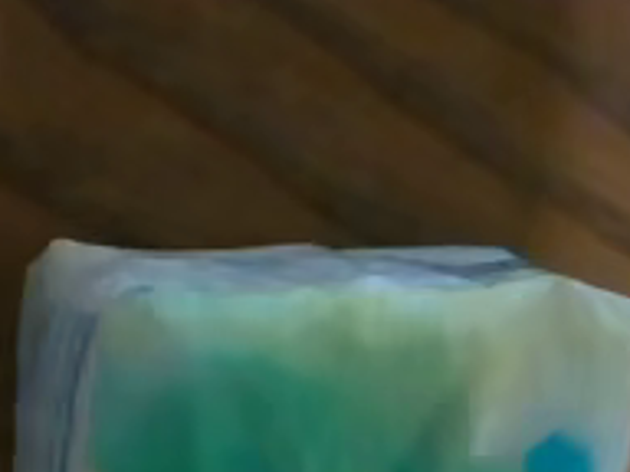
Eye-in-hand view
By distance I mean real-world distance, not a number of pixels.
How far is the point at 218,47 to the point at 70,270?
3cm

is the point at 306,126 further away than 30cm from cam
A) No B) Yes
A) No

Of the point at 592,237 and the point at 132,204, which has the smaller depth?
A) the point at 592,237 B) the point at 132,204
B) the point at 132,204

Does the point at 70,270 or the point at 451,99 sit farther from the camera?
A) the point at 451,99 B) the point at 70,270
A) the point at 451,99

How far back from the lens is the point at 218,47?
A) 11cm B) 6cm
A) 11cm

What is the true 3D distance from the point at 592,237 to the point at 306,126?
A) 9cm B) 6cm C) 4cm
C) 4cm

